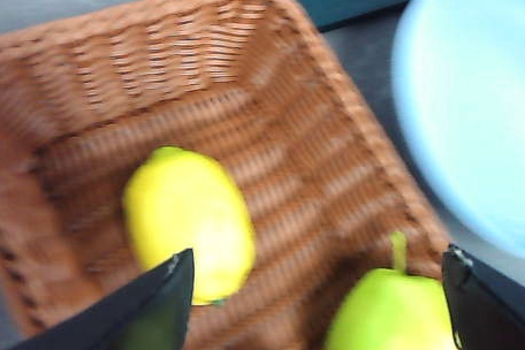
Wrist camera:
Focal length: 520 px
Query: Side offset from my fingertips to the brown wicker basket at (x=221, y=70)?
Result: Left by 62 millimeters.
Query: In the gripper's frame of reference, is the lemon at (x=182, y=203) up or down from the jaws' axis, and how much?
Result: Down by 33 millimeters.
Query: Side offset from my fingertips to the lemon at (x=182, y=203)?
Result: Left by 64 millimeters.
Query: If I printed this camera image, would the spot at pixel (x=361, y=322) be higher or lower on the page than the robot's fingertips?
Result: Lower.
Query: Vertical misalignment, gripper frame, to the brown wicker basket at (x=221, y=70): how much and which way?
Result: Up by 8 millimeters.
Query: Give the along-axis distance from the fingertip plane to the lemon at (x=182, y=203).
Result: 106 millimeters.
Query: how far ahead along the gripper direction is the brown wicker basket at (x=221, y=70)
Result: 213 millimeters.
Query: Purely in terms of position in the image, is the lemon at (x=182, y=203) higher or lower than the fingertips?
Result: Higher.
